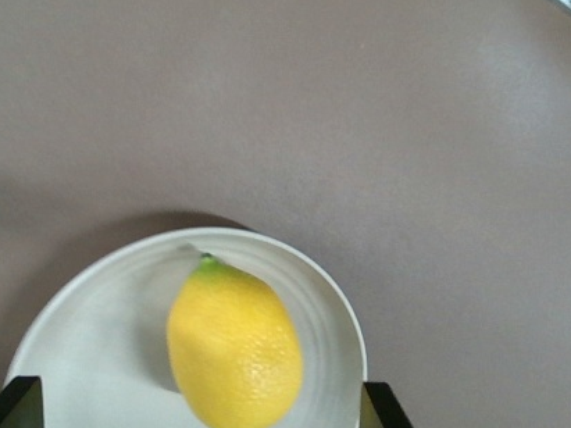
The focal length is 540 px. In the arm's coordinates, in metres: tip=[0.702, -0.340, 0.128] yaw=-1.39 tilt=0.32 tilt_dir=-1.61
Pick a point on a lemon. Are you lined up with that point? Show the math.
Lemon: pixel (234, 346)
Going straight down, the gripper lands at: (143, 289)
Offset right in the picture ≈ 0.033 m
Offset up in the picture ≈ -0.014 m
Picture right, in the arm's axes = (cos(yaw), sin(yaw)) = (cos(-1.39), sin(-1.39)) = (0.180, -0.984)
Picture up, in the arm's axes = (-sin(yaw), cos(yaw)) = (0.984, 0.180)
Move = offset right × picture right + offset up × picture up = 0.033 × (0.180, -0.984) + (-0.014) × (0.984, 0.180) = (-0.008, -0.035) m
Goal = tip + move = (0.702, -0.340) + (-0.008, -0.035) = (0.694, -0.375) m
Length of the move = √((-0.008)² + (-0.035)²) = 0.036 m
Lined up (within 0.02 m)? 0.036 ≥ 0.02, so no
